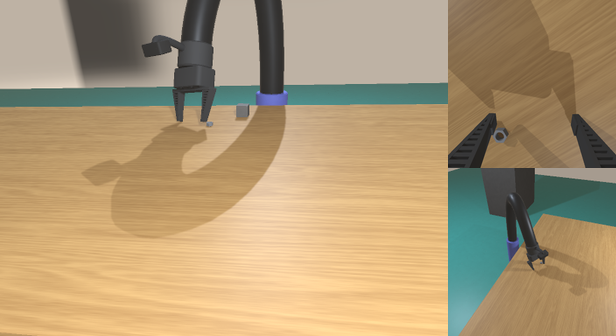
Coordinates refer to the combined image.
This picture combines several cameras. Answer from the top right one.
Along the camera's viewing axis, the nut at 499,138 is 15.7 cm out.
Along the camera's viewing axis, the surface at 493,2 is 14.2 cm out.
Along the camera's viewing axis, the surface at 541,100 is 14.7 cm out.
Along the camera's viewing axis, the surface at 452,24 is 15.2 cm out.
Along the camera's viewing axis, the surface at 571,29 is 13.4 cm out.
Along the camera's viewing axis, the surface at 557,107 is 14.6 cm out.
